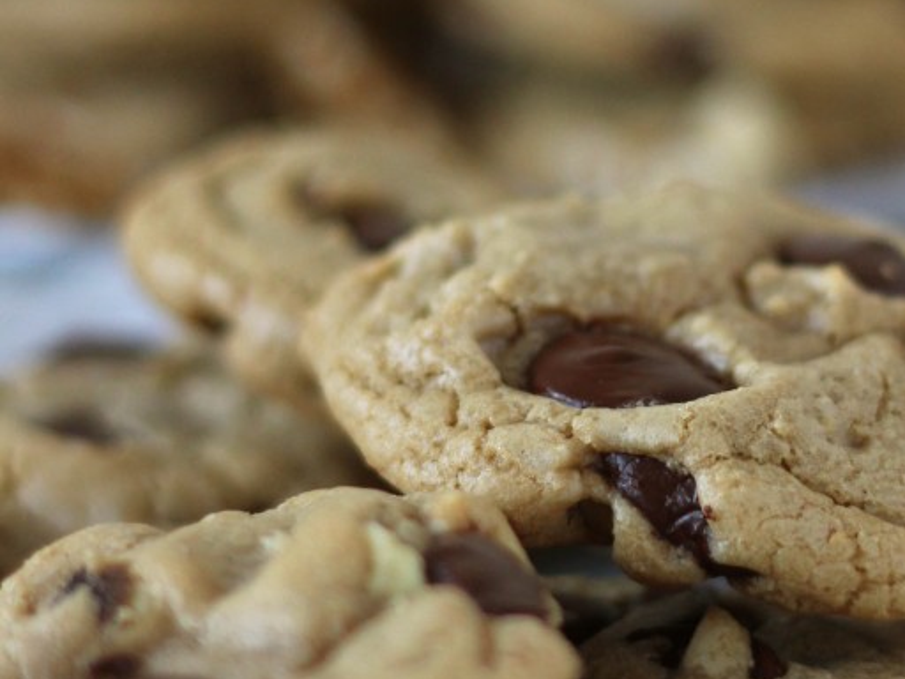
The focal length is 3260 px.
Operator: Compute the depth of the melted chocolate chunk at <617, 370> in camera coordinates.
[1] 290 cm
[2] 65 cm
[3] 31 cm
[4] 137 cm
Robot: [3] 31 cm
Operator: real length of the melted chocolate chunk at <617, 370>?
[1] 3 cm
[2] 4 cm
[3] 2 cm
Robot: [3] 2 cm
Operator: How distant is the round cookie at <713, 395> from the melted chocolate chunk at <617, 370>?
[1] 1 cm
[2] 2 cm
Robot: [1] 1 cm
